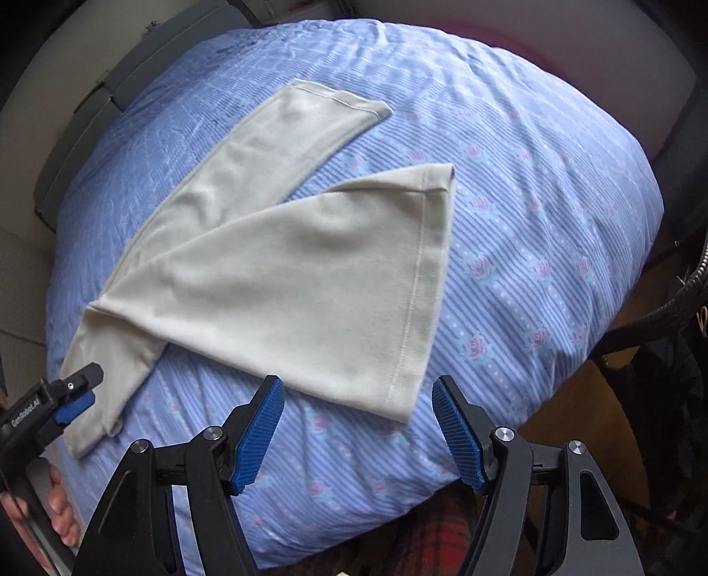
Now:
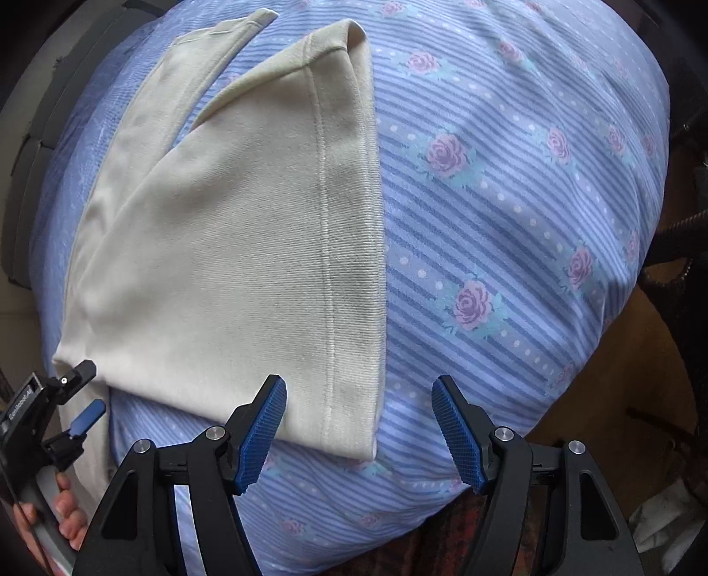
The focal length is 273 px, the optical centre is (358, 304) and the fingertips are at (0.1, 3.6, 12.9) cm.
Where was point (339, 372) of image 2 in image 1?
[403, 366]
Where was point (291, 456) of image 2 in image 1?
[342, 422]
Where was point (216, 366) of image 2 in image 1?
[311, 353]
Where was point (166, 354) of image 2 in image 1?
[263, 336]
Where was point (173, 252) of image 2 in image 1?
[297, 268]
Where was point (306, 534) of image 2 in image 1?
[325, 496]
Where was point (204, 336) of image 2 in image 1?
[305, 331]
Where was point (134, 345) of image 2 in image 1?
[228, 322]
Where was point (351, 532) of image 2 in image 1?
[360, 499]
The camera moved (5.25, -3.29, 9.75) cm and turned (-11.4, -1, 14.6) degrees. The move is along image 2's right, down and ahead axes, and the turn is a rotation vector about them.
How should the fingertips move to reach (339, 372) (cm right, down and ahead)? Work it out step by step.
Same point in image 1: (403, 366)
Lens distortion: small
Corrected for the turn = (403, 366) rotated by (11.4, 1, -14.6) degrees = (414, 298)
Shift in x = 414 - 339 = 75 px
Pixels from centre = 414 - 358 = 56 px
Depth = (focal length × move right - pixels from centre × move ahead) / shift = (273 × 5.25 - 56 × 9.75) / 75 = (1433.25 - 546) / 75 = 887.25 / 75 = 11.8 cm
Right of the camera = (x - centre x) × depth / focal length = (339 - 358) × 11.8 / 273 = -0.8 cm
Down from the camera = (y - centre y) × depth / focal length = (372 - 304) × 11.8 / 273 = 2.9 cm
From the fingertips = (right, down, depth) - fingertips = (-0.8, 2.9, 11.8) - (0.1, 3.6, 12.9) = (-0.9, -0.7, -1.1) cm
If I closed now, would that point be between the fingertips? yes
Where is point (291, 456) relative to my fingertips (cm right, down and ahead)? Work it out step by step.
Same point in image 1: (342, 422)
Lens distortion: too large to triangulate
Depth ≈ 14.8 cm
Right of the camera ≈ -4.2 cm
Down from the camera ≈ 9.5 cm
From the fingertips = (right, down, depth) - fingertips = (-4.2, 9.5, 14.8) - (0.1, 3.6, 12.9) = (-4.3, 5.9, 1.9) cm
If I closed now, would that point be between the fingertips? no
